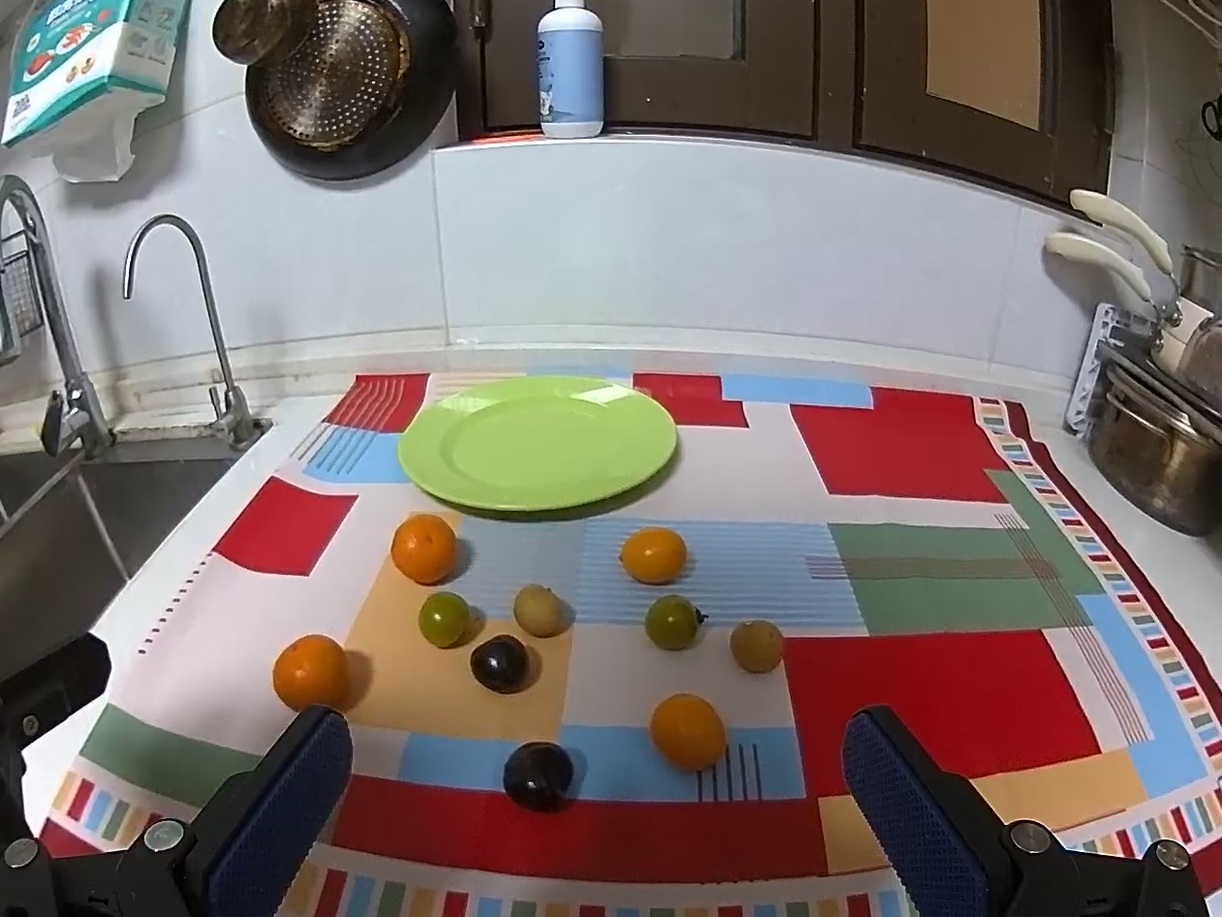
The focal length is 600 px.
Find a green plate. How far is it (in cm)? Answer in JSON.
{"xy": [483, 494], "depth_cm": 40.2}
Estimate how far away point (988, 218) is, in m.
0.442
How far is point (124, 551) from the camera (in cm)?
61.6
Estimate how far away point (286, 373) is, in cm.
58.9
